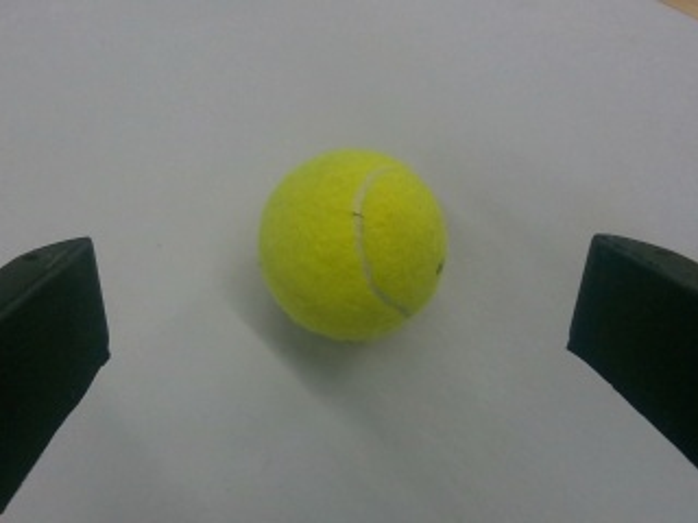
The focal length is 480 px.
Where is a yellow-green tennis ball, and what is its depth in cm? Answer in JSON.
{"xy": [352, 221], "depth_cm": 14.0}
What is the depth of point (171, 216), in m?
0.214
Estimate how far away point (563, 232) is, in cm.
21.0
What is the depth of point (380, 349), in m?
0.187
